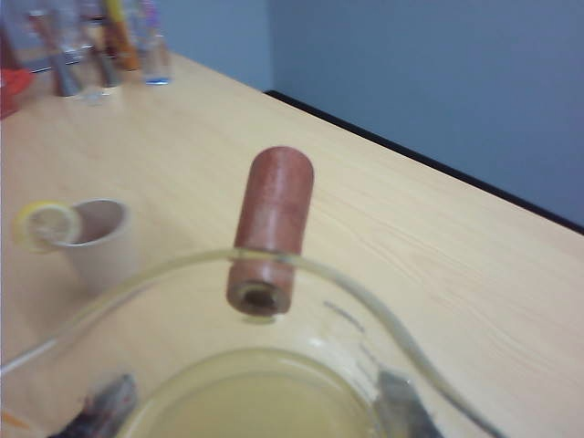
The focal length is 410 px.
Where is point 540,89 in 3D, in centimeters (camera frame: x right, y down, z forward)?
(85.7, -45.0, 146.7)

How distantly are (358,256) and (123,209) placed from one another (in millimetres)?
271

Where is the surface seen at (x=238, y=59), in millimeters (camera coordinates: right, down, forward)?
(-353, -951, 2505)

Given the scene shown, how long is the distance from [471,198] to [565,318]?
0.710ft

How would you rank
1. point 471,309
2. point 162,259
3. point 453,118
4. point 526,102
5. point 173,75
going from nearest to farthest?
point 471,309, point 162,259, point 173,75, point 526,102, point 453,118

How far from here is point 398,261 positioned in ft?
1.639

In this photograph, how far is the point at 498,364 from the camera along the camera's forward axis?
1.287ft

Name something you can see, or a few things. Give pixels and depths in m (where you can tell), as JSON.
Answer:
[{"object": "lemon slice", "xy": [47, 226], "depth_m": 0.401}, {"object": "red-brown stub", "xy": [272, 224]}]

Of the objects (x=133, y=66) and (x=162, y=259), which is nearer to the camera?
(x=162, y=259)

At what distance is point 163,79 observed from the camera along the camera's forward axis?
945 mm

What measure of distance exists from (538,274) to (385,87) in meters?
1.670

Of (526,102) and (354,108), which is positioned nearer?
(526,102)

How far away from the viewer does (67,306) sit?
0.447m

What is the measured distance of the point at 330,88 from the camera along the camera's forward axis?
7.606 feet

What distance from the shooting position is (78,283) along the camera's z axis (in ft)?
1.552

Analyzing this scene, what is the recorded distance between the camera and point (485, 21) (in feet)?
4.929

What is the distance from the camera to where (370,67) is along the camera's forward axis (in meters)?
2.016

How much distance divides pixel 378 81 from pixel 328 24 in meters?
0.408
